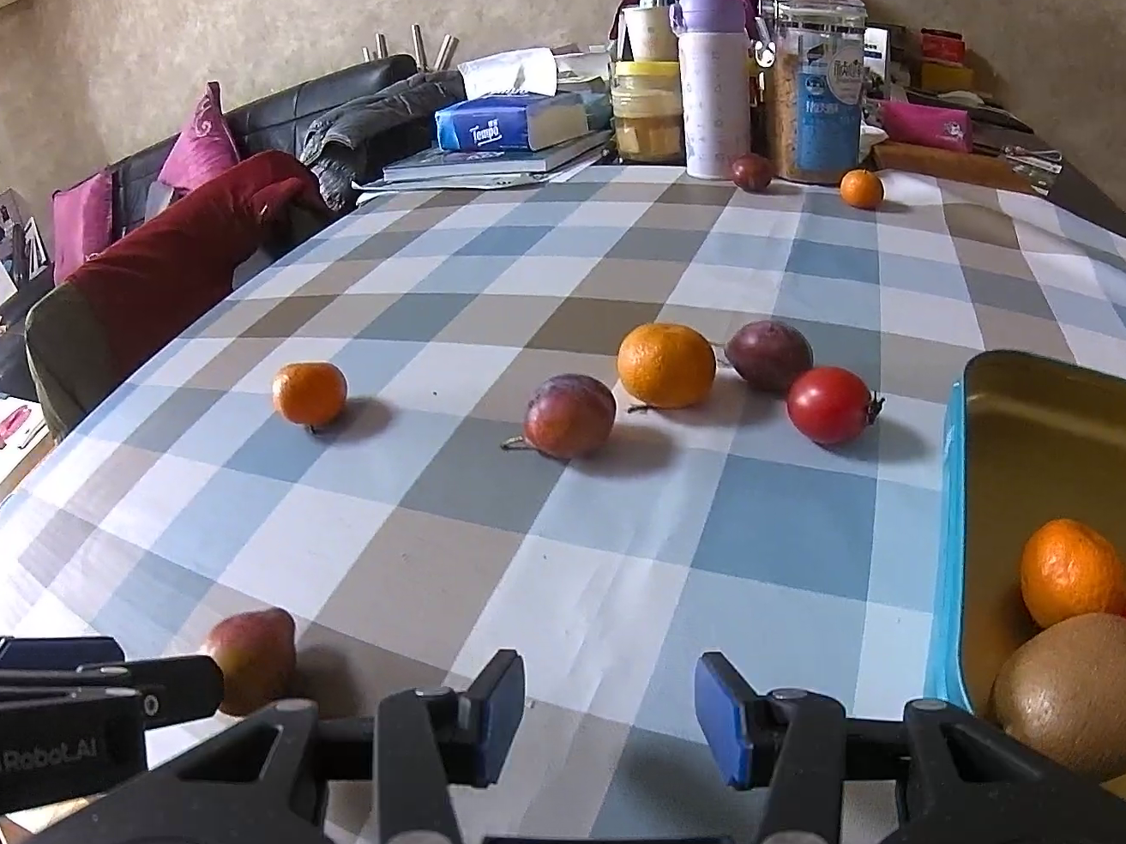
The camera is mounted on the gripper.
With the photo rotated by two full turns, is the small mandarin located at (861, 189) to the right or left of the tissue pack?
A) right B) left
-> A
From the camera's view, the small plum located at (751, 171) is not on which side of the purple plum located at (569, 416): right or left?
A) right B) left
-> B
First claim: the kiwi is not nearer the camera than the larger mandarin located at (665, 364). Second claim: the larger mandarin located at (665, 364) is not nearer the camera than the kiwi. Which is accurate, the second claim or the first claim?
A) the first claim B) the second claim
-> B
If they were matching objects, which would take up more pixels in this wrist-camera shot, the purple plum located at (569, 416) or the small mandarin located at (861, 189)?
A) the purple plum B) the small mandarin
-> A
Suppose you skip the kiwi except when it is farther from the camera than the tissue pack. Do you skip the kiwi?
A) yes B) no
-> A
First claim: the small plum located at (751, 171) is nearer the camera than the dark plum located at (768, 356). Second claim: the dark plum located at (768, 356) is nearer the camera than the small plum located at (751, 171). Which is true, the first claim or the second claim?
A) the second claim B) the first claim
-> A
